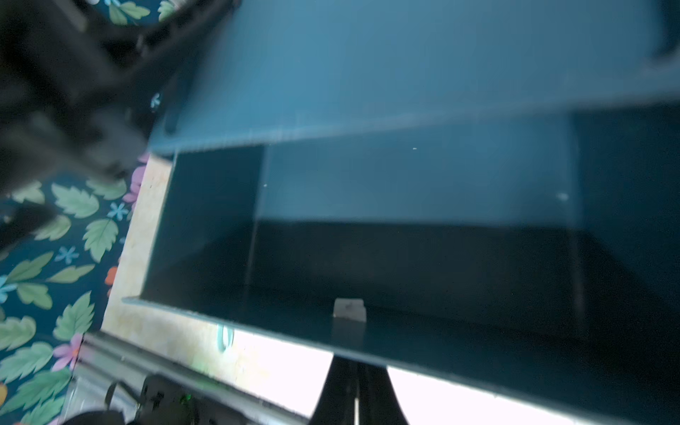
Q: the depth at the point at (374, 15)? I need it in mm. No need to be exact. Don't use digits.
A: Eighty-two millimetres.
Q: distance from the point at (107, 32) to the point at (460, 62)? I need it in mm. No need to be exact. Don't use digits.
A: One hundred ten millimetres.
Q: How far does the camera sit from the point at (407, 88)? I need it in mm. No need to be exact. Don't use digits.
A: Sixty-nine millimetres.
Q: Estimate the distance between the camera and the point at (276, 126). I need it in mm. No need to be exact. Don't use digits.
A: Eighty-one millimetres.
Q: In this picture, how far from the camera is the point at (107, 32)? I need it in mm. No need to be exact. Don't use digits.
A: Seventy-six millimetres.
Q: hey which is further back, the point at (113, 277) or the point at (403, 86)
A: The point at (113, 277).
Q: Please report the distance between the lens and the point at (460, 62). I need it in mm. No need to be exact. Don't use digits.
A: Sixty-six millimetres.
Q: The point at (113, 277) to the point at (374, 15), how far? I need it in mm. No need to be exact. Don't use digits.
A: Six hundred eighty-two millimetres.
